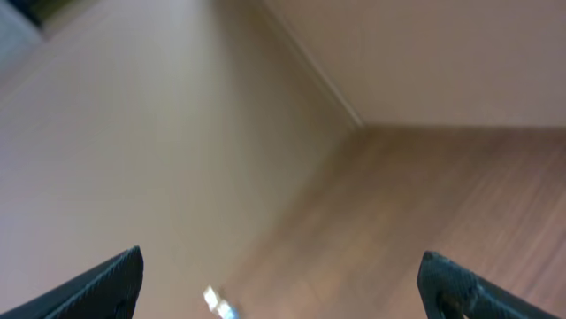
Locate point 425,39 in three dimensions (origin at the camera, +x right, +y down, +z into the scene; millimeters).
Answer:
(282, -231, 552)

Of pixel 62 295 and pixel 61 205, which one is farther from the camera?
pixel 61 205

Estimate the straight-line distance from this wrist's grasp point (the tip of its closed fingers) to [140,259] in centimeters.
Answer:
4.7

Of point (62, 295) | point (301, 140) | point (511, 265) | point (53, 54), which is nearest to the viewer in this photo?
point (62, 295)

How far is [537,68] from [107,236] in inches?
38.86

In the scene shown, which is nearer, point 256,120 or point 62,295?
point 62,295

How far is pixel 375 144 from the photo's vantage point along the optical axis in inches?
32.83

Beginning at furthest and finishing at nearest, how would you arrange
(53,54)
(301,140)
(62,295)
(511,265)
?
1. (301,140)
2. (53,54)
3. (511,265)
4. (62,295)

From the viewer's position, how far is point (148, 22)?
2.458ft

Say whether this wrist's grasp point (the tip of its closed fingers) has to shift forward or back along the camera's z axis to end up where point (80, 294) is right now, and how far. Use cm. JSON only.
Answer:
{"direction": "back", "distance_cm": 2.9}

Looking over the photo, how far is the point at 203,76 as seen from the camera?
2.658 ft

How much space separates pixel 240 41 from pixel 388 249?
67.4cm

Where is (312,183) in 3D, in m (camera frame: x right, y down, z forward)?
(0.103, 0.080, 0.918)

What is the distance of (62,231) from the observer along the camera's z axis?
0.729 metres

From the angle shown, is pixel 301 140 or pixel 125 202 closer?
pixel 125 202

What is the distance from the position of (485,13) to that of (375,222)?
418 mm

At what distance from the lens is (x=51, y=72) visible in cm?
68.8

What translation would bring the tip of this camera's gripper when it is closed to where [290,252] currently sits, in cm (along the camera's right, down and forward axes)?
(2.7, 20.8, 65.2)

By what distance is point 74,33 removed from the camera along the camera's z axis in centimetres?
69.7

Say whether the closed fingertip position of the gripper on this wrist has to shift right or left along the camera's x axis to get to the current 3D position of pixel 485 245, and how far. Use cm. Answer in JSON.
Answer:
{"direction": "right", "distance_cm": 30.8}

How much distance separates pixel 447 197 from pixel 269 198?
524 millimetres

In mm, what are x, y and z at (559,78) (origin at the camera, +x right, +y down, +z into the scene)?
(421, -121, 430)

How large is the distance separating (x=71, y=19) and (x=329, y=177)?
2.597 ft

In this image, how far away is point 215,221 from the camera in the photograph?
867 mm

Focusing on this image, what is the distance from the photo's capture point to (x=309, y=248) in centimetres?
70.3

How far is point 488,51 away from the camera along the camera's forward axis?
1.563ft

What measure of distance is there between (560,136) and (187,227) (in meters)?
0.851
